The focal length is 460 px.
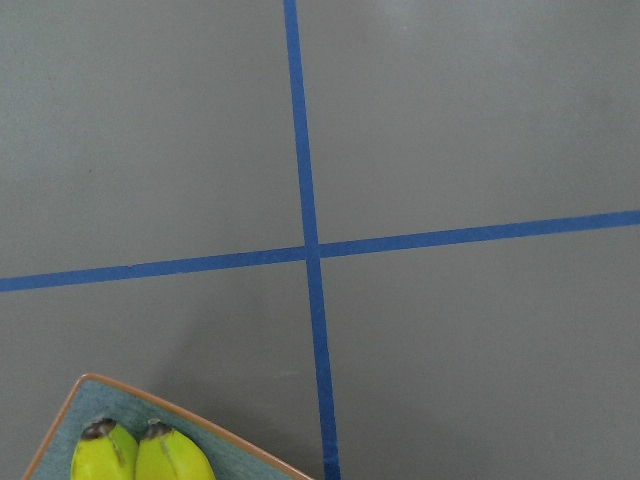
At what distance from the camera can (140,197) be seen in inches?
13.82

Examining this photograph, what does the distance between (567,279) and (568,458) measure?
115mm

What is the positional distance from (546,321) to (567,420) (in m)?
0.06

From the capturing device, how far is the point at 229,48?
37.1cm

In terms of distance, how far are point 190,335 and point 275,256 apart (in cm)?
8.1

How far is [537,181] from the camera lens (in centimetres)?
33.0

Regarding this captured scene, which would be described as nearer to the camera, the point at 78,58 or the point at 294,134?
the point at 294,134

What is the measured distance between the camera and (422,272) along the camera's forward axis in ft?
1.06

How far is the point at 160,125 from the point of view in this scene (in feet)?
1.19

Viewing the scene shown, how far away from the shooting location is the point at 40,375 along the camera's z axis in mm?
330

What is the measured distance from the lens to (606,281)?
1.027ft

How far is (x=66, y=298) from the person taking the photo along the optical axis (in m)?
0.34

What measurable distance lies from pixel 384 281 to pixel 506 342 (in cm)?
9.0

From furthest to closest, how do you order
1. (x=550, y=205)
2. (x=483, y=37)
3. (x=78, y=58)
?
(x=78, y=58), (x=483, y=37), (x=550, y=205)

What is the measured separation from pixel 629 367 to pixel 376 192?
20.3 cm

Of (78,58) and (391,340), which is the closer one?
(391,340)

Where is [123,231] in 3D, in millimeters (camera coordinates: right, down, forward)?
(-147, -8, 347)

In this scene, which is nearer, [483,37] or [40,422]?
[40,422]

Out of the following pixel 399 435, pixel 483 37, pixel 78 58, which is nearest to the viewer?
pixel 399 435

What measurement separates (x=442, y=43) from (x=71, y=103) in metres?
0.30

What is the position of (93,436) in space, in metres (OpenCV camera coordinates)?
(-0.117, 0.101, 0.240)

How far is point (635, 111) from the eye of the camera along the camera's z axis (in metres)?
0.34

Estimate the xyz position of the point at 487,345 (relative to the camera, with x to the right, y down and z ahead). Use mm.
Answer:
(112, 69, 311)
